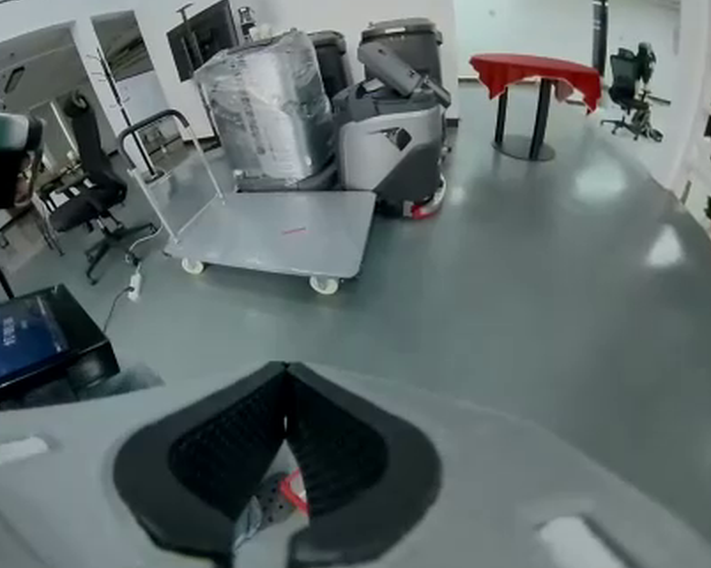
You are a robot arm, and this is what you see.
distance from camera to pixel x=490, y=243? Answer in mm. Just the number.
1366
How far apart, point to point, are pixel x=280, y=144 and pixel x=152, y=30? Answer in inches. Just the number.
134
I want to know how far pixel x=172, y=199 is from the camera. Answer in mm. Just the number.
1138
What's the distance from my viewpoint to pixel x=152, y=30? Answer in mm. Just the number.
1886
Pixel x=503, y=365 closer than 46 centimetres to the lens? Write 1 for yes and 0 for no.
0
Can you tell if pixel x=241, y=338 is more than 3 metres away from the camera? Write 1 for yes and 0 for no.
0
